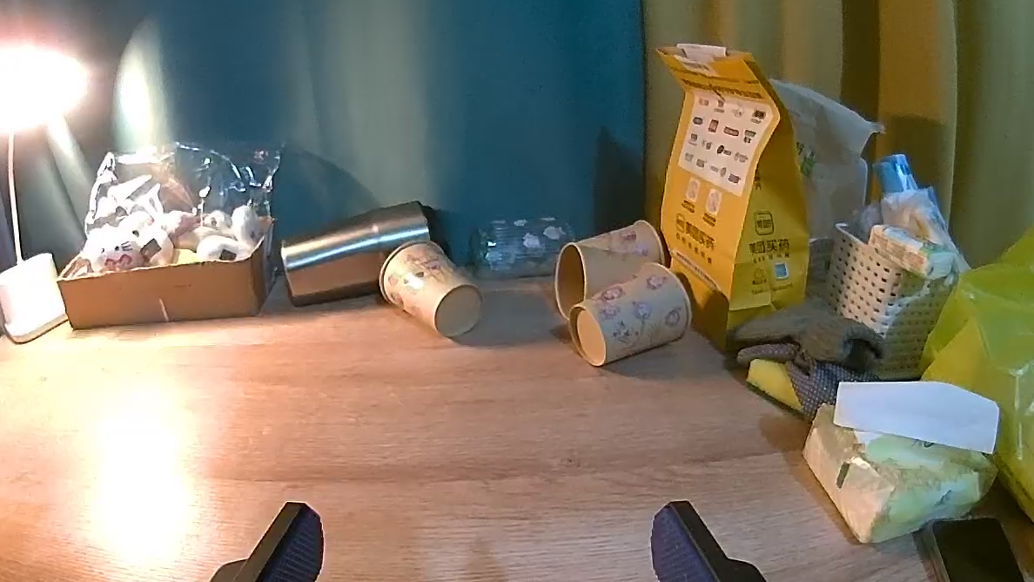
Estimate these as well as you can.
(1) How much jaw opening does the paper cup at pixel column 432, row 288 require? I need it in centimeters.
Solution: 5.9
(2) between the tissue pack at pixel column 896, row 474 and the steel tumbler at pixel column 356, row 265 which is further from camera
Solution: steel tumbler
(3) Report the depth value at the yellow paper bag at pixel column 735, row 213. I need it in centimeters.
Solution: 38.9
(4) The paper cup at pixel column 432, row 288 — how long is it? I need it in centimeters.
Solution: 10.5
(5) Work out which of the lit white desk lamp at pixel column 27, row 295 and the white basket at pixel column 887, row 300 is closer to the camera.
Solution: white basket
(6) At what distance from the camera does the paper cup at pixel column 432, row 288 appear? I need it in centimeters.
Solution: 45.3
